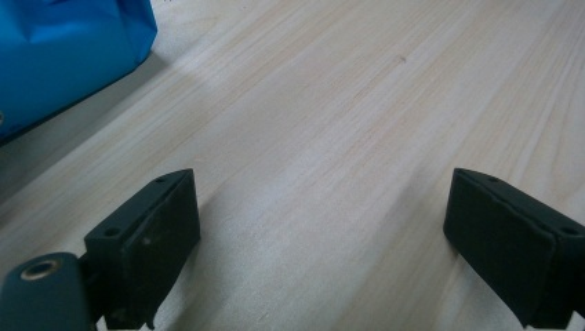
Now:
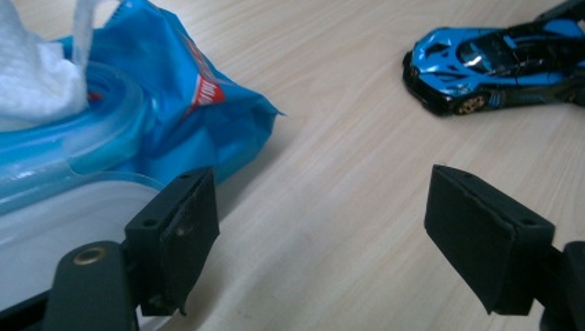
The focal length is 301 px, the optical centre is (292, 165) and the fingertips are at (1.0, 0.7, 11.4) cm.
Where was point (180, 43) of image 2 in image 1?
out of view
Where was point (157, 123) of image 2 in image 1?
out of view
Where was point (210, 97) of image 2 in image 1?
out of view
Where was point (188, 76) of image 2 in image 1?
out of view
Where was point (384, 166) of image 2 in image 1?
[317, 66]
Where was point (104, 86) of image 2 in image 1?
out of view
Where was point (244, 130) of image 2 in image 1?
[99, 14]
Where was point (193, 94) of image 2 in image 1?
out of view
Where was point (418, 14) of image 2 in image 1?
out of view
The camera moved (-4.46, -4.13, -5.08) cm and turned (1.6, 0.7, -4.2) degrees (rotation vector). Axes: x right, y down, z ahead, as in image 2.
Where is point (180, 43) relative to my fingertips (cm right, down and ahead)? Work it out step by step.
Same point in image 1: out of view, so can't triangulate
Depth ≈ 13.6 cm
Right of the camera = (x − centre x) × depth ÷ focal length = (180 − 292) × 13.6 ÷ 301 = -5.1 cm
Down from the camera = (y − centre y) × depth ÷ focal length = (43 − 165) × 13.6 ÷ 301 = -5.5 cm
Offset = (right, down, depth) − fingertips = (-5.1, -5.5, 13.6) − (1.0, 0.7, 11.4) = (-6.1, -6.2, 2.2) cm
Between the fingers? no
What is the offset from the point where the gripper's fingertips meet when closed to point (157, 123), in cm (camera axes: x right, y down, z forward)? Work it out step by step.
Same point in image 1: out of view, so can't triangulate
Depth ≈ 12.6 cm
Right of the camera = (x − centre x) × depth ÷ focal length = (157 − 292) × 12.6 ÷ 301 = -5.7 cm
Down from the camera = (y − centre y) × depth ÷ focal length = (123 − 165) × 12.6 ÷ 301 = -1.8 cm
Offset = (right, down, depth) − fingertips = (-5.7, -1.8, 12.6) − (1.0, 0.7, 11.4) = (-6.7, -2.5, 1.2) cm
Between the fingers? no
